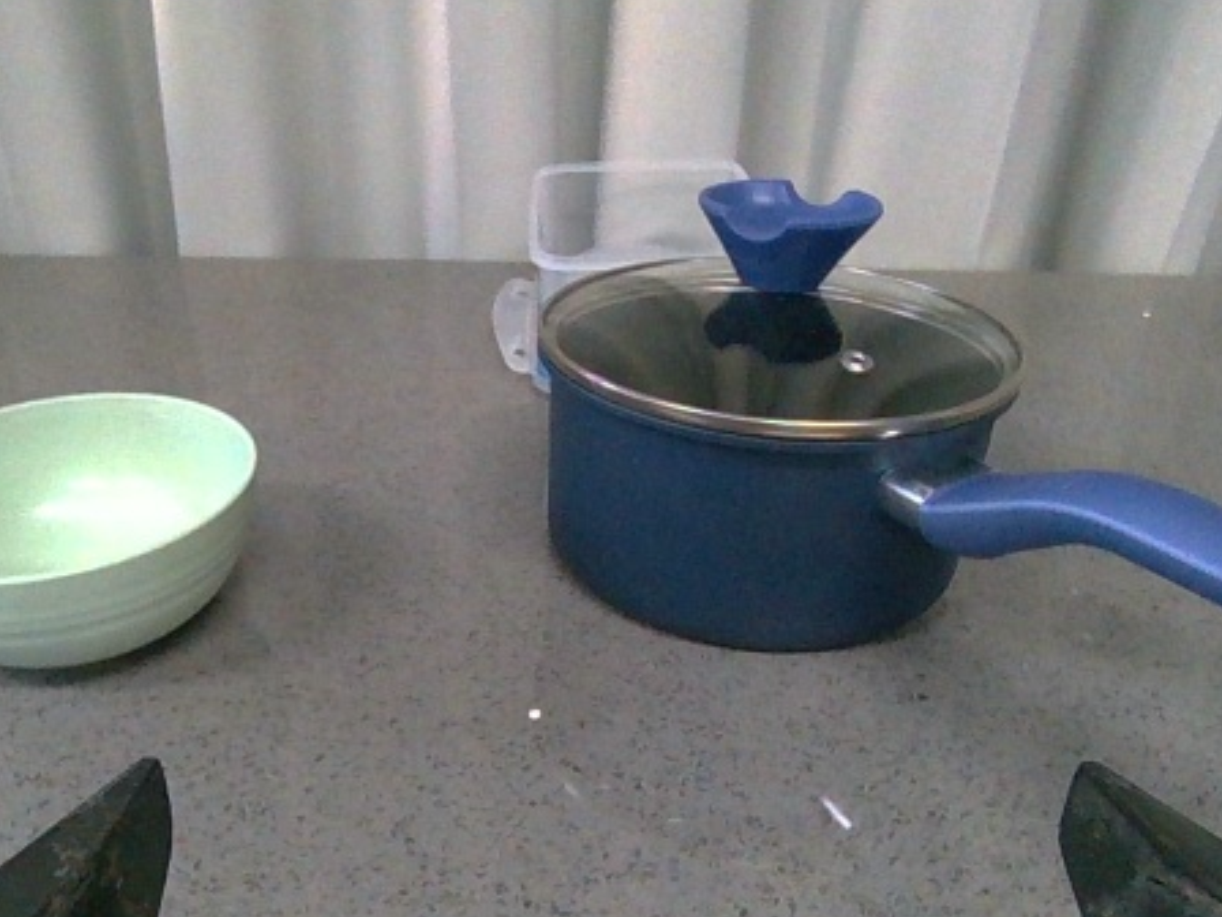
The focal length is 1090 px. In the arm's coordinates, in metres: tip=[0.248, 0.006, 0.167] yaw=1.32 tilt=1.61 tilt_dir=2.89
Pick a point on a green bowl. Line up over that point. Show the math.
Green bowl: pixel (47, 522)
Going straight down, the gripper lands: below the image
Gap right in the image: about -0.191 m
Gap up in the image: about 0.303 m
Image right, in the arm's axes = (cos(yaw), sin(yaw)) = (cos(1.32), sin(1.32)) = (0.248, 0.969)
Image up, in the arm's axes = (-sin(yaw), cos(yaw)) = (-0.969, 0.248)
Move = gap right * image right + gap up * image up = -0.191 * (0.248, 0.969) + 0.303 * (-0.969, 0.248) = (-0.341, -0.110) m
Target = tip + move = (0.248, 0.006) + (-0.341, -0.110) = (-0.093, -0.104) m
Length of the move = sqrt((-0.341)^2 + (-0.110)^2) = 0.358 m
Already lined up (within 0.02 m)? 0.358 >= 0.02, so no
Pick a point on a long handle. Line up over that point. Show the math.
Long handle: pixel (1160, 547)
Going straight down, the gripper lands: below the image
Gap right in the image: about 0.151 m
Gap up in the image: about 0.155 m
Image right, in the arm's axes = (cos(yaw), sin(yaw)) = (cos(1.32), sin(1.32)) = (0.248, 0.969)
Image up, in the arm's axes = (-sin(yaw), cos(yaw)) = (-0.969, 0.248)
Move = gap right * image right + gap up * image up = 0.151 * (0.248, 0.969) + 0.155 * (-0.969, 0.248) = (-0.113, 0.185) m
Target = tip + move = (0.248, 0.006) + (-0.113, 0.185) = (0.135, 0.191) m
Length of the move = sqrt((-0.113)^2 + 0.185^2) = 0.217 m
Already lined up (within 0.02 m)? 0.217 >= 0.02, so no
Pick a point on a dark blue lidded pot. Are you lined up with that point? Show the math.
Dark blue lidded pot: pixel (776, 459)
Going straight down, the gripper lands: below the image
Gap right in the image: about 0.074 m
Gap up in the image: about 0.231 m
Image right, in the arm's axes = (cos(yaw), sin(yaw)) = (cos(1.32), sin(1.32)) = (0.248, 0.969)
Image up, in the arm's axes = (-sin(yaw), cos(yaw)) = (-0.969, 0.248)
Move = gap right * image right + gap up * image up = 0.074 * (0.248, 0.969) + 0.231 * (-0.969, 0.248) = (-0.205, 0.129) m
Target = tip + move = (0.248, 0.006) + (-0.205, 0.129) = (0.043, 0.135) m
Length of the move = sqrt((-0.205)^2 + 0.129^2) = 0.242 m
Lined up (within 0.02 m)? 0.242 >= 0.02, so no
